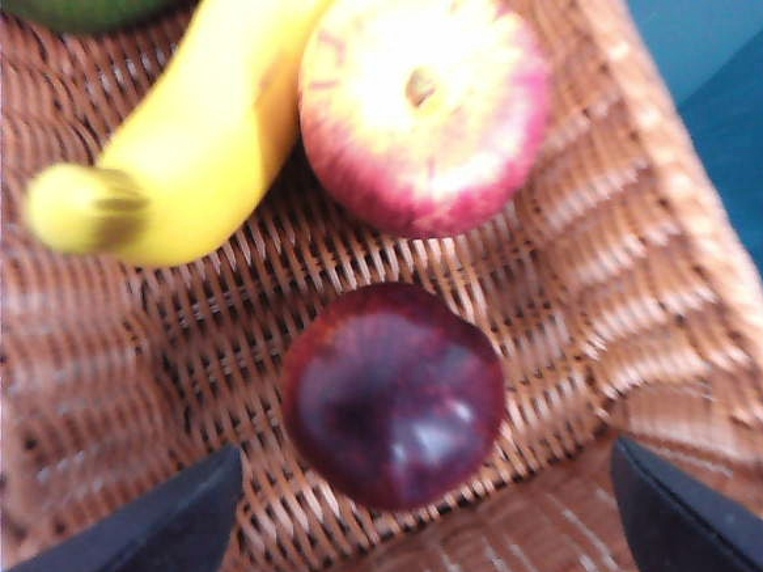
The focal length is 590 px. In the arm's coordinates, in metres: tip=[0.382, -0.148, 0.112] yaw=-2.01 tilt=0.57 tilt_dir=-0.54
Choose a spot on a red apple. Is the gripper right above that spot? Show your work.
Red apple: pixel (422, 110)
Where the gripper would land: (429, 455)
Gap right in the picture ≈ -0.002 m
Gap up in the picture ≈ 0.084 m
Picture right, in the arm's axes = (cos(yaw), sin(yaw)) = (cos(-2.01), sin(-2.01)) = (-0.425, -0.905)
Picture up, in the arm's axes = (-sin(yaw), cos(yaw)) = (0.905, -0.425)
Move = gap right × picture right + gap up × picture up = -0.002 × (-0.425, -0.905) + 0.084 × (0.905, -0.425) = (0.077, -0.034) m
Goal = tip + move = (0.382, -0.148) + (0.077, -0.034) = (0.459, -0.182) m
Length of the move = √(0.077² + (-0.034)²) = 0.084 m
Lined up (within 0.02 m)? 0.084 ≥ 0.02, so no
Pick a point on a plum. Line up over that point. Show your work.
Plum: pixel (391, 394)
Where the gripper would land: (429, 455)
Gap right in the picture ≈ -0.009 m
Gap up in the picture ≈ 0.015 m
Picture right, in the arm's axes = (cos(yaw), sin(yaw)) = (cos(-2.01), sin(-2.01)) = (-0.425, -0.905)
Picture up, in the arm's axes = (-sin(yaw), cos(yaw)) = (0.905, -0.425)
Move = gap right × picture right + gap up × picture up = -0.009 × (-0.425, -0.905) + 0.015 × (0.905, -0.425) = (0.017, 0.002) m
Goal = tip + move = (0.382, -0.148) + (0.017, 0.002) = (0.399, -0.146) m
Length of the move = √(0.017² + 0.002²) = 0.017 m
Lined up before the move (within 0.02 m)? 0.017 < 0.02, so yes
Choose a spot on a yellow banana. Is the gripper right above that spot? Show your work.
Yellow banana: pixel (183, 145)
Where the gripper would land: (429, 455)
Gap right in the picture ≈ -0.059 m
Gap up in the picture ≈ 0.074 m
Picture right, in the arm's axes = (cos(yaw), sin(yaw)) = (cos(-2.01), sin(-2.01)) = (-0.425, -0.905)
Picture up, in the arm's axes = (-sin(yaw), cos(yaw)) = (0.905, -0.425)
Move = gap right × picture right + gap up × picture up = -0.059 × (-0.425, -0.905) + 0.074 × (0.905, -0.425) = (0.092, 0.022) m
Goal = tip + move = (0.382, -0.148) + (0.092, 0.022) = (0.474, -0.126) m
Length of the move = √(0.092² + 0.022²) = 0.095 m
Lined up (within 0.02 m)? 0.095 ≥ 0.02, so no
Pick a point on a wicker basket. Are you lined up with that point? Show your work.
Wicker basket: pixel (681, 300)
Where the gripper would land: (429, 455)
Gap right in the picture ≈ 0.073 m
Gap up in the picture ≈ 0.043 m
Picture right, in the arm's axes = (cos(yaw), sin(yaw)) = (cos(-2.01), sin(-2.01)) = (-0.425, -0.905)
Picture up, in the arm's axes = (-sin(yaw), cos(yaw)) = (0.905, -0.425)
Move = gap right × picture right + gap up × picture up = 0.073 × (-0.425, -0.905) + 0.043 × (0.905, -0.425) = (0.008, -0.084) m
Goal = tip + move = (0.382, -0.148) + (0.008, -0.084) = (0.390, -0.232) m
Length of the move = √(0.008² + (-0.084)²) = 0.084 m
Lined up (within 0.02 m)? 0.084 ≥ 0.02, so no
